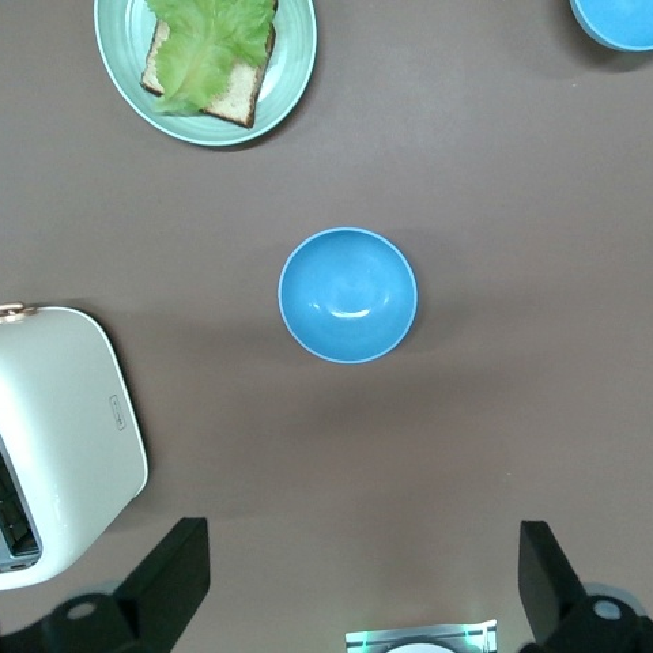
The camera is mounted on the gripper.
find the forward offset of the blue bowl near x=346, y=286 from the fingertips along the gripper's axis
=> 39.1 centimetres
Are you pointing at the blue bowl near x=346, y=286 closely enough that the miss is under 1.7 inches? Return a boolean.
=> false
